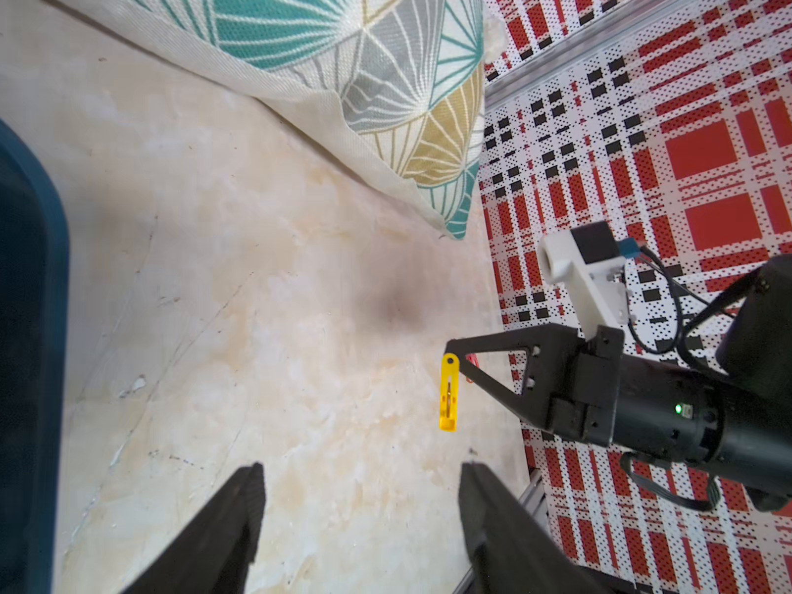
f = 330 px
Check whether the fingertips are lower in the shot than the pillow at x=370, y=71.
Yes
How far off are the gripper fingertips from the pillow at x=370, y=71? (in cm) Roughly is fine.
Roughly 19 cm
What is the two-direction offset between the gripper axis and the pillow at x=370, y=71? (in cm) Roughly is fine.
Right 1 cm / up 11 cm
